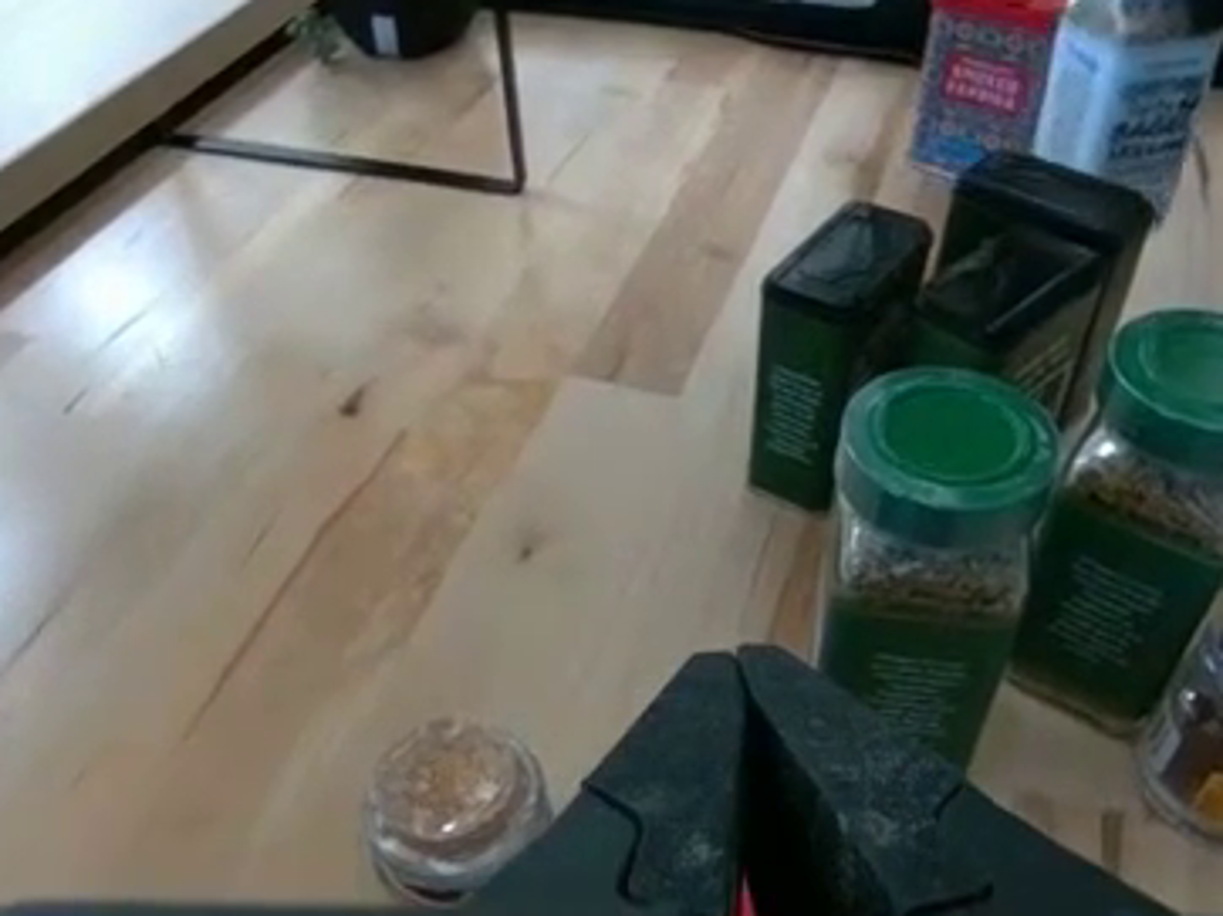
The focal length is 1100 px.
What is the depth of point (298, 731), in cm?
30.8
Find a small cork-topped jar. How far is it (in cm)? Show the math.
Pixel: (461, 809)
Opposite edges: (378, 869), (518, 742)
Size in pixels = √((518 − 378)² + (869 − 742)²) = 189 px
True size ≈ 3.9 cm
Depth = focal length × true size / size in pixels = 1100 × 3.9 / 189 = 22.7 cm
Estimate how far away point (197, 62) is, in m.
0.295
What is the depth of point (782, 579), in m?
0.342
